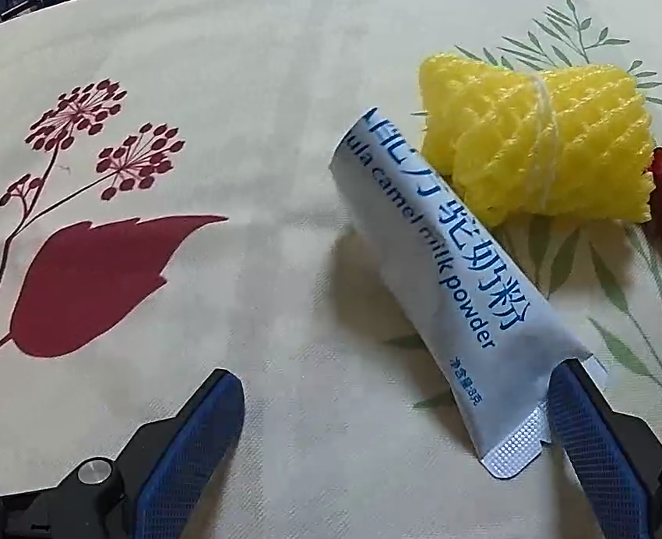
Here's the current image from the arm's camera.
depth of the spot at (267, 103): 18.9 centimeters.
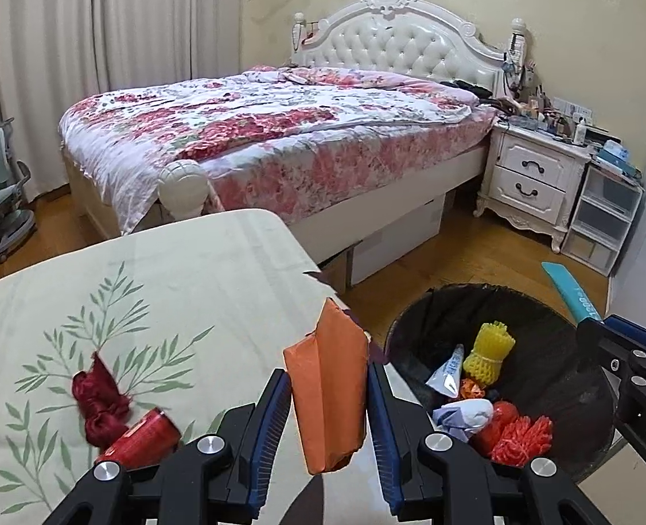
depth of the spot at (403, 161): 111.2 centimeters.
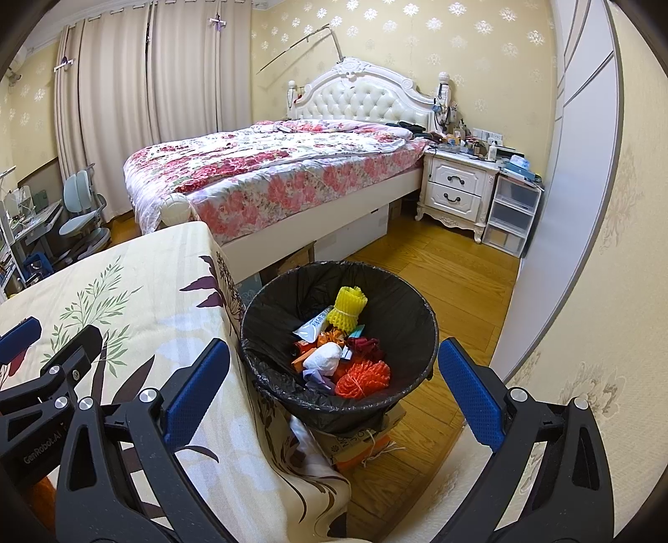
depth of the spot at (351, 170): 113.6 centimeters.
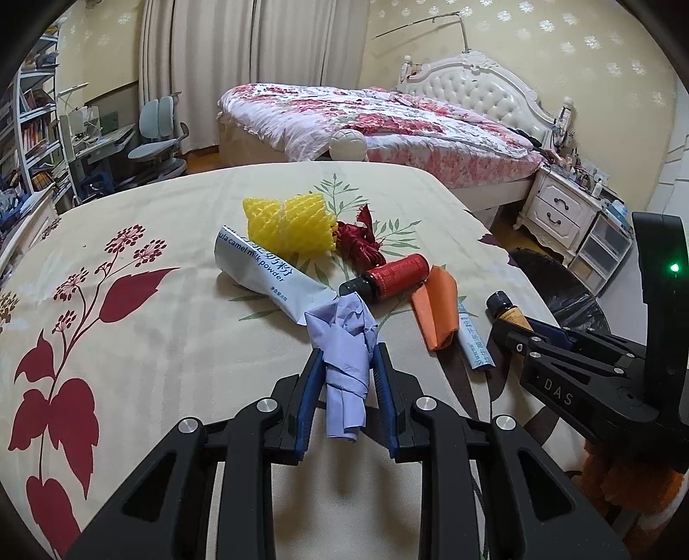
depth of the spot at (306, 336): 16.4 centimeters.
